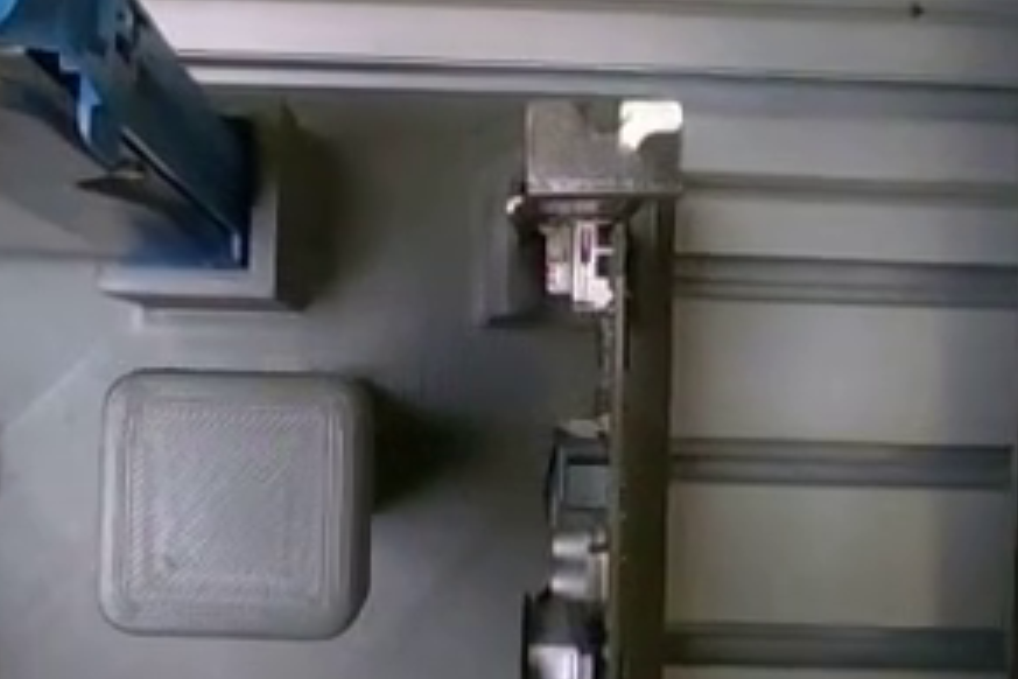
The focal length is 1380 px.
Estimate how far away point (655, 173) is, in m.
0.171
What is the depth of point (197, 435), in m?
0.148
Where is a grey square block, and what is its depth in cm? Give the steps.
Location: (232, 537)
Edge pixels: (106, 501), (369, 509)
Span in the image = √((369 − 106)² + (509 − 501)²) = 263 px
Actual span ≈ 2.8 cm
Distance = focal length × actual span / span in the image = 1380 × 2.8 / 263 = 14.7 cm
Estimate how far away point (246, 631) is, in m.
0.150
